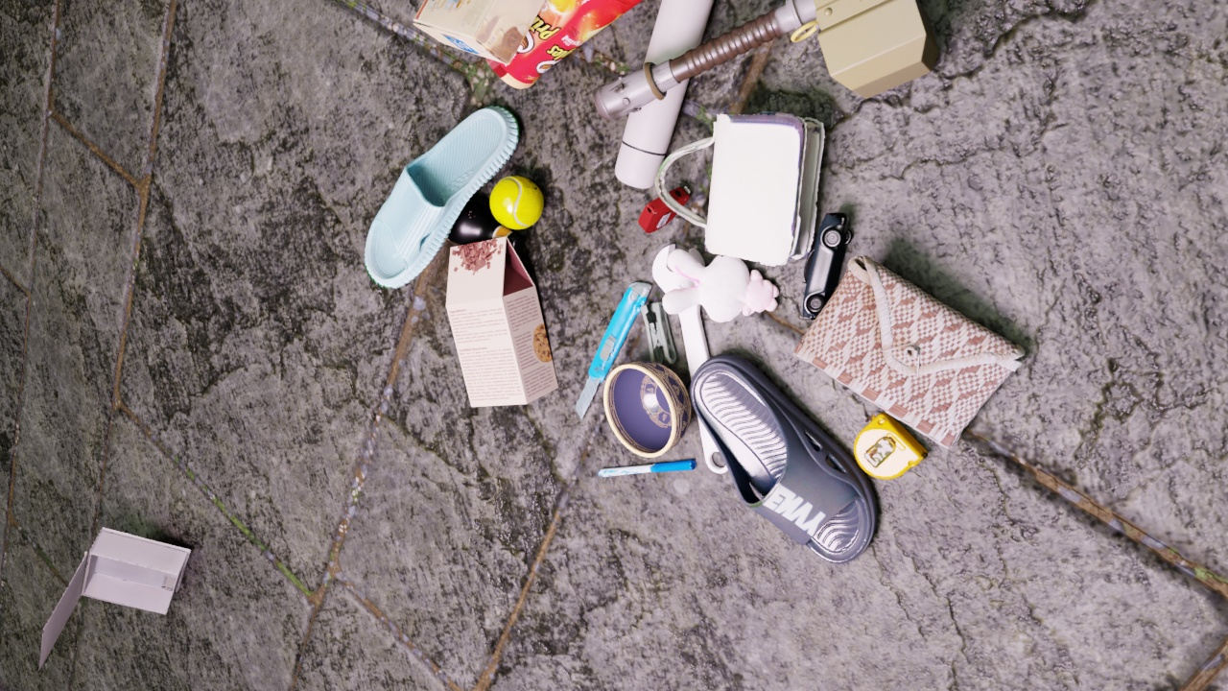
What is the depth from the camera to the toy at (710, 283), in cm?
96.8
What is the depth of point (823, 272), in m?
0.887
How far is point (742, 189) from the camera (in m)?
0.889
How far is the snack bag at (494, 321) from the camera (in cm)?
113.1
